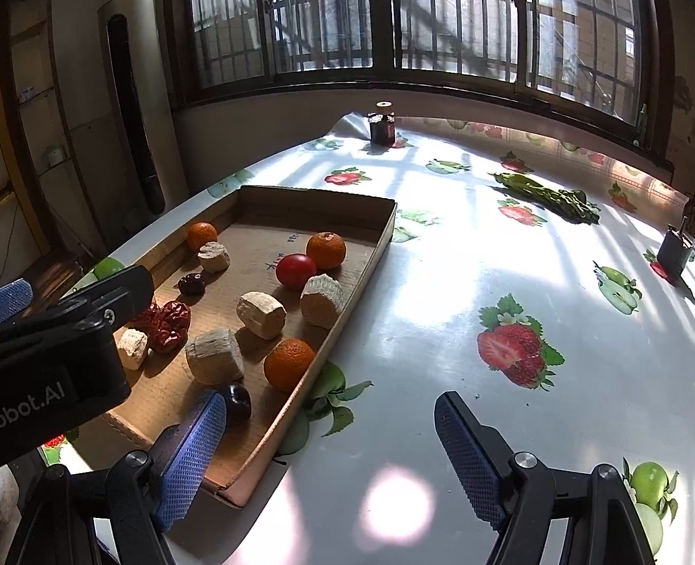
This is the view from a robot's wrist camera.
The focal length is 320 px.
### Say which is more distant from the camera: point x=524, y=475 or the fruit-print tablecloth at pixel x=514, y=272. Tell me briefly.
The fruit-print tablecloth at pixel x=514, y=272, it's more distant.

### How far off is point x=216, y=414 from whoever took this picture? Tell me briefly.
It's roughly 98 mm from the lens.

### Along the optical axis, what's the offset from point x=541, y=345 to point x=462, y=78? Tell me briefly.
Point x=462, y=78 is farther by 901 mm.

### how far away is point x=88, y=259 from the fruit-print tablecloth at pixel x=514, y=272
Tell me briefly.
2149 mm or so.

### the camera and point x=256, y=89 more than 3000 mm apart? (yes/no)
No

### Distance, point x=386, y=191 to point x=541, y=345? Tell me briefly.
It's about 295 mm.

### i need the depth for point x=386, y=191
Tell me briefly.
Somewhere near 427 mm.

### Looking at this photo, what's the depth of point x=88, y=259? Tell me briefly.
About 1489 mm.

